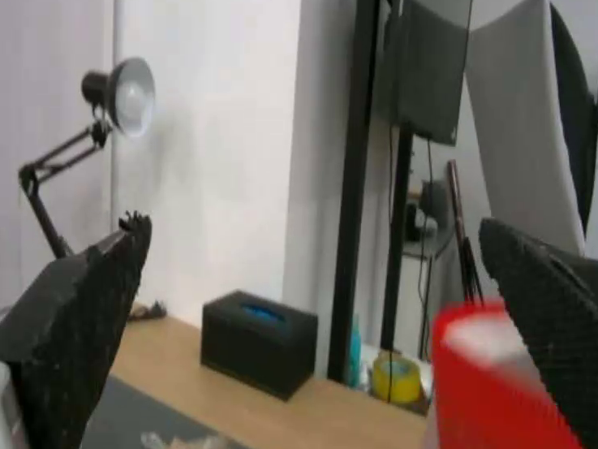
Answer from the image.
- the surface at x=233, y=79 observed depth: 87 centimetres
- the surface at x=552, y=161 observed depth: 141 centimetres
- the surface at x=109, y=264 observed depth: 9 centimetres
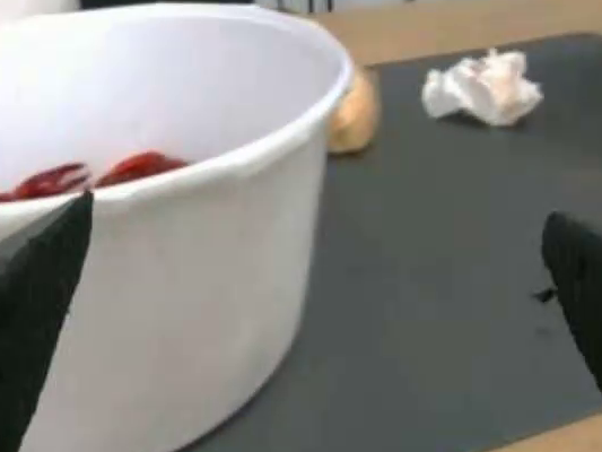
- the surface at x=199, y=59 observed depth: 32 centimetres
- the surface at x=490, y=83 observed depth: 42 centimetres
- the surface at x=428, y=54 observed depth: 59 centimetres
